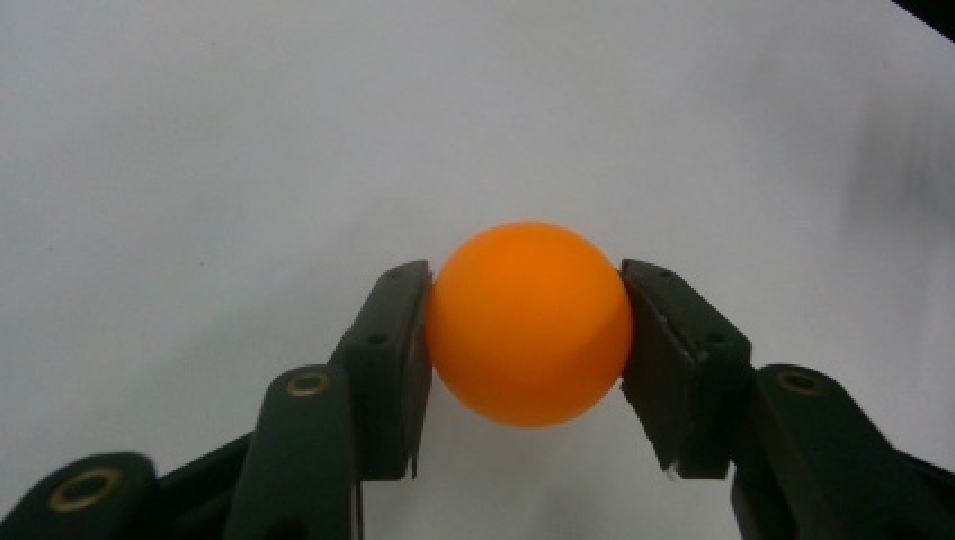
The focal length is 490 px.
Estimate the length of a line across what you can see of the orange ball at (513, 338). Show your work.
Actual span ≈ 3.5 cm
Edges: (457, 396), (600, 252)
Span in pixels = √((600 - 457)² + (396 - 252)²) = 203 px
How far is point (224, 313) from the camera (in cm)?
13.2
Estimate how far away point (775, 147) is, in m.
0.234
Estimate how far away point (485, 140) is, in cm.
18.5
